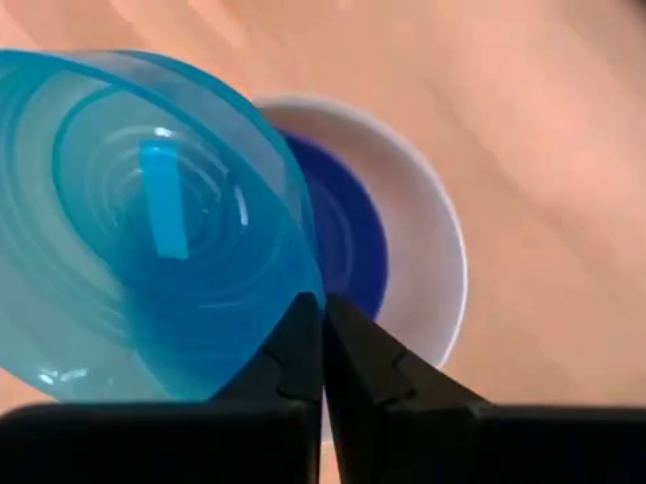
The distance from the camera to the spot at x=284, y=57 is 10 in.
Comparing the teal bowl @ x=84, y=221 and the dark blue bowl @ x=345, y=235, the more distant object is the dark blue bowl.
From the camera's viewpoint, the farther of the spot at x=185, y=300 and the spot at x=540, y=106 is the spot at x=540, y=106.
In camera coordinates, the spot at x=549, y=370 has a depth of 10 in.
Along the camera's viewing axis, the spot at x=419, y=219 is 10 in out.
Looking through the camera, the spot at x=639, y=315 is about 10 in away.
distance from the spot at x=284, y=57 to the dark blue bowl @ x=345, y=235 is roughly 4 in
